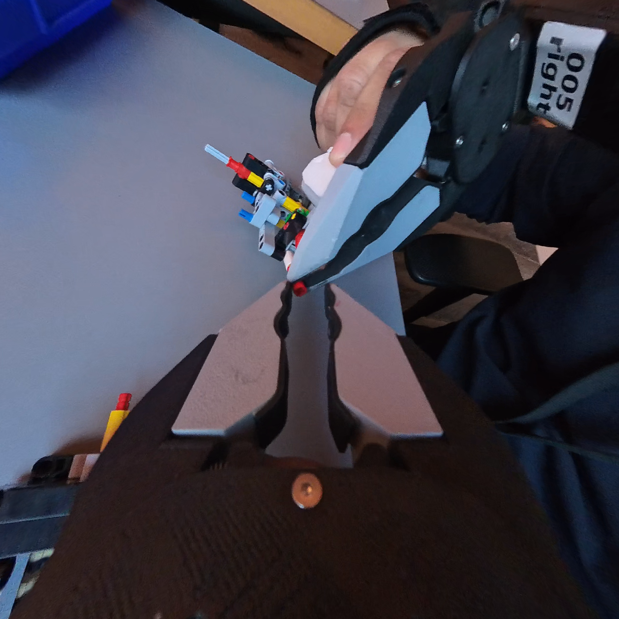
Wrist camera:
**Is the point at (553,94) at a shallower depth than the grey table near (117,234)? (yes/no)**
yes

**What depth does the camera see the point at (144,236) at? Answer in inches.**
about 6.8 inches

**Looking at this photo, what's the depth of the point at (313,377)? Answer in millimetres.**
about 182 millimetres

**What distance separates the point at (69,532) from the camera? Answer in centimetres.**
about 4.8 centimetres

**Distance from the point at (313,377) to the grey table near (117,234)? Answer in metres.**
about 0.159 metres

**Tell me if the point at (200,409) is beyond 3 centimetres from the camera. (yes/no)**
yes

